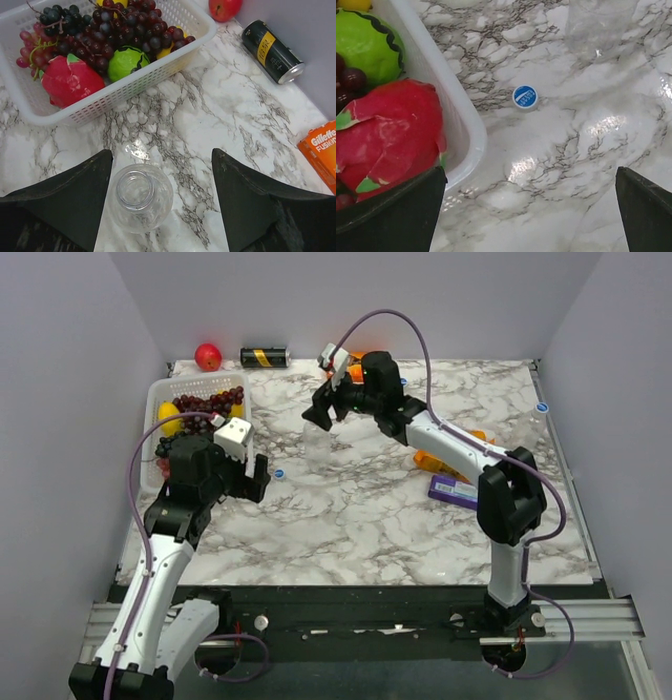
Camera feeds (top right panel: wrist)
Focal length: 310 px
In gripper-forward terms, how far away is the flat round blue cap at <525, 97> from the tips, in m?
0.170 metres.
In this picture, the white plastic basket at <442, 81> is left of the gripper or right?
Left.
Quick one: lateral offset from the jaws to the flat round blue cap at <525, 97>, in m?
0.012 metres left.
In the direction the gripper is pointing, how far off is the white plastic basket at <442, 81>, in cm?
11.3 centimetres.
